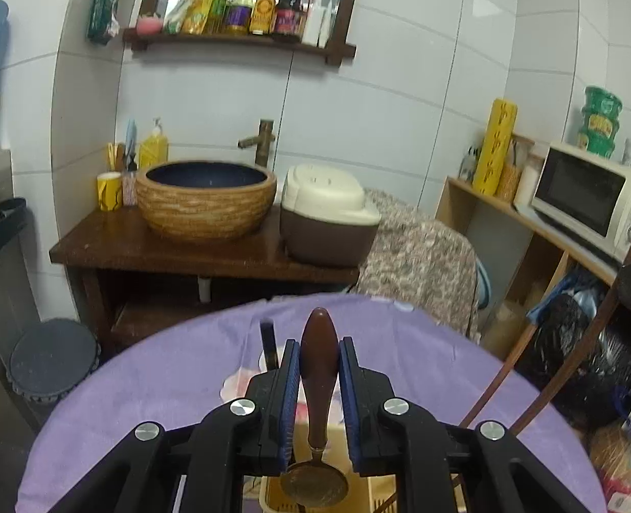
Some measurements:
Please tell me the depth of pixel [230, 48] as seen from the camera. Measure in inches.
32.9 inches
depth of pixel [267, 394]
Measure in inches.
3.4 inches
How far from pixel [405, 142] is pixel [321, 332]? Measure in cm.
113.5 centimeters
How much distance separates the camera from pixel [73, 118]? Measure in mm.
588 millimeters
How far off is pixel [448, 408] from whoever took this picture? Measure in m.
0.383 meters
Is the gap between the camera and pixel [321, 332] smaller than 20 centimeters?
Yes
